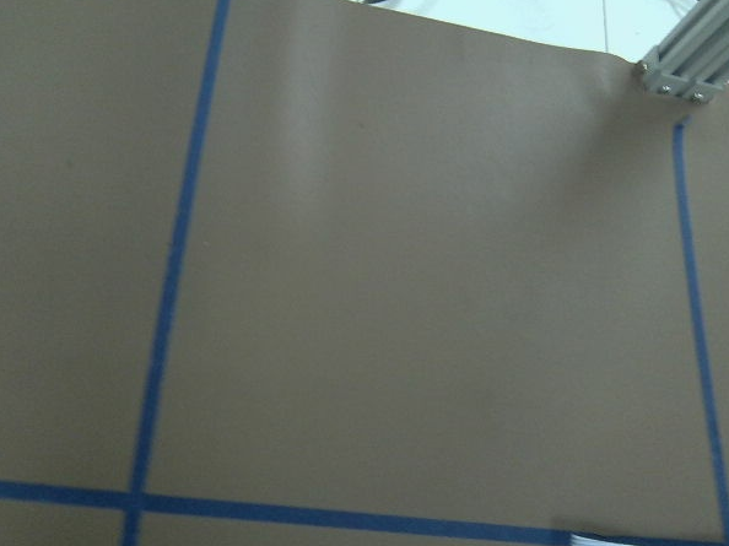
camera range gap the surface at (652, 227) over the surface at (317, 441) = 98 millimeters.
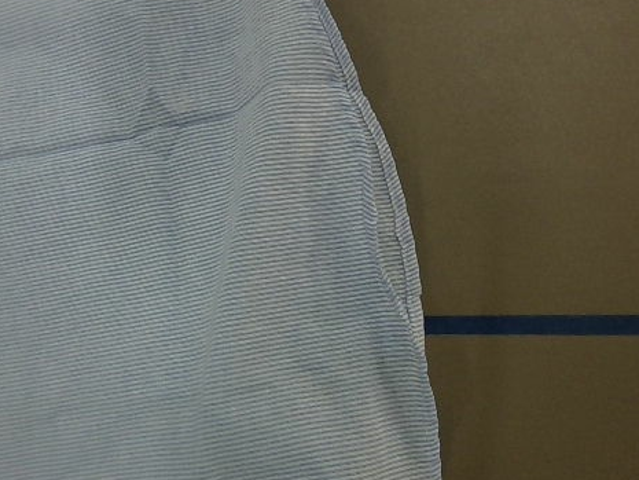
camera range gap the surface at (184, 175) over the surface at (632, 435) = 49 millimeters.
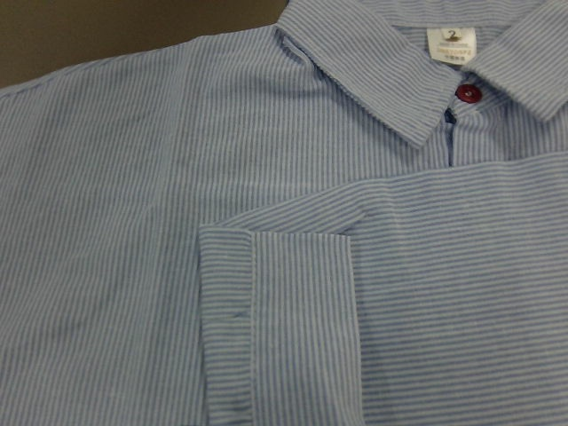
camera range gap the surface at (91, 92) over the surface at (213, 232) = 35 millimeters.
